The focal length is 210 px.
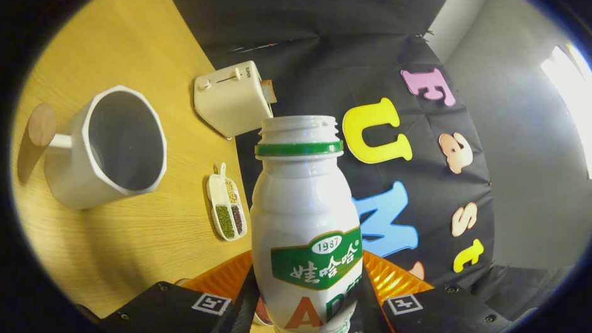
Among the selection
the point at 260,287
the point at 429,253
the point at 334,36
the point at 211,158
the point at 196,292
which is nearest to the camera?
the point at 196,292

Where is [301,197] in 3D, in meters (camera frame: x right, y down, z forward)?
(0.002, 0.015, 0.084)

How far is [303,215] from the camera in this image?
8.3 cm

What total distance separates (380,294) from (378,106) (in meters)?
1.098

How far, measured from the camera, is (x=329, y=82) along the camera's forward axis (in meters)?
1.039

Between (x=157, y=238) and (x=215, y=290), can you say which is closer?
(x=215, y=290)

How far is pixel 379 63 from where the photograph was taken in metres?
1.060

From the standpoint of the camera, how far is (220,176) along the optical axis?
55.0 cm

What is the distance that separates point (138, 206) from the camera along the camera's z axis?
8.84 inches

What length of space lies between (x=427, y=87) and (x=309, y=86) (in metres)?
0.758

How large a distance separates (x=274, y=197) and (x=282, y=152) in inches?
0.88

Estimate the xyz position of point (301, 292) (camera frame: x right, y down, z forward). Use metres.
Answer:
(0.001, 0.069, 0.081)

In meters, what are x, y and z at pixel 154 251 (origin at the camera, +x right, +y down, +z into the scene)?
(-0.205, 0.137, 0.216)

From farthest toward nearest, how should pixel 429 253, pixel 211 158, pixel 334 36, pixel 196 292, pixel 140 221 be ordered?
pixel 334 36 → pixel 429 253 → pixel 211 158 → pixel 140 221 → pixel 196 292

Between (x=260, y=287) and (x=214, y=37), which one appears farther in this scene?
(x=214, y=37)

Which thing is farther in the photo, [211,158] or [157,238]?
[211,158]

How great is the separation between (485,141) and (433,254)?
1.050 metres

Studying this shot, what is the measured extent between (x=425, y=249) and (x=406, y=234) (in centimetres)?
15.6

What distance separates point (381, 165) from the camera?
910 mm

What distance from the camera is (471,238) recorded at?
76.2 cm

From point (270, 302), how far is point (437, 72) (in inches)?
64.12

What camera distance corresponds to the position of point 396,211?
84.4cm

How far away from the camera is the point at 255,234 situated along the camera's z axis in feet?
0.301
